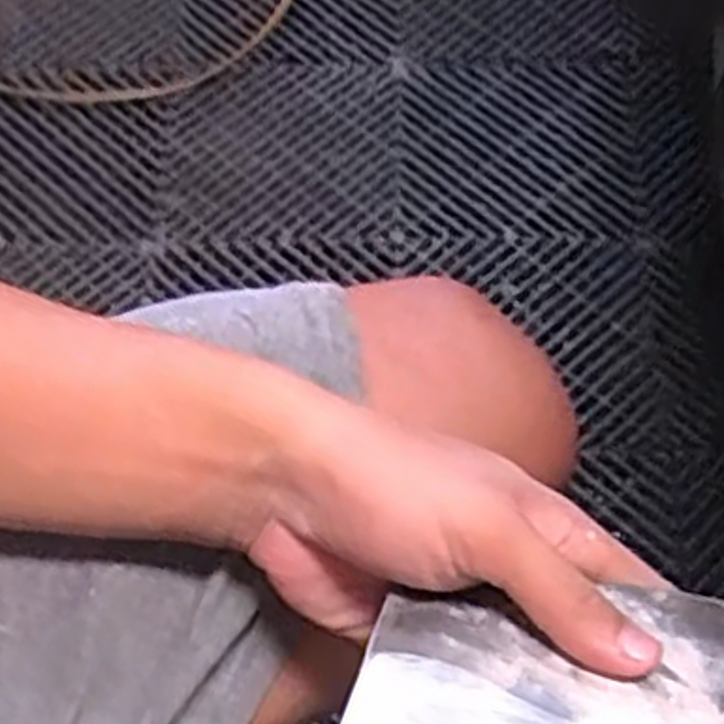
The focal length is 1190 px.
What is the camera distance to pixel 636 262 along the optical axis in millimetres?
971

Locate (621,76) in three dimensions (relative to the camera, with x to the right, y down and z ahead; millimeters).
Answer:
(234, -254, 1092)

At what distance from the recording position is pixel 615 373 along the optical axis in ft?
3.053

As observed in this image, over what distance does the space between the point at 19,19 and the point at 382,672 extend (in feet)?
3.198

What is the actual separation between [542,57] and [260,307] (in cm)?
72.9

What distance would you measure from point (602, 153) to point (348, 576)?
2.456 feet

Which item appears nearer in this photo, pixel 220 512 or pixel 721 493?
pixel 220 512

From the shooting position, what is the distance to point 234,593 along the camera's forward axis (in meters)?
0.415

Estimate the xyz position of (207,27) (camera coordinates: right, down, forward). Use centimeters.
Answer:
(-14.3, -31.1, 117.4)

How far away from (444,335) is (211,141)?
2.227 ft

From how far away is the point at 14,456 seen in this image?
1.270 ft

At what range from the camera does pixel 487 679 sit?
34.7cm

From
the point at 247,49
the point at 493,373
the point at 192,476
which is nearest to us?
the point at 192,476

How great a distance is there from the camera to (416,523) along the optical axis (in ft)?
1.155

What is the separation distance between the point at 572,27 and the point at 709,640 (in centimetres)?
84.8

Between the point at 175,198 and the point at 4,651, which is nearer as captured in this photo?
the point at 4,651

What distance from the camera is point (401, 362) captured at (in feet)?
1.461

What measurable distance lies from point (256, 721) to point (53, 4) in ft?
3.001

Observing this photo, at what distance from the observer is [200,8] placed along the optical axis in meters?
1.188

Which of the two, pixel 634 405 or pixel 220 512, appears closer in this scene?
pixel 220 512

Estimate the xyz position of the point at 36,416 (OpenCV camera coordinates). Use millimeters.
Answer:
(-103, 18, 385)

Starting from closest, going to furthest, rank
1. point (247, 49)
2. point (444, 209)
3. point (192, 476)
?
point (192, 476)
point (444, 209)
point (247, 49)

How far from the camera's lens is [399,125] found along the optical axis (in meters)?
1.084
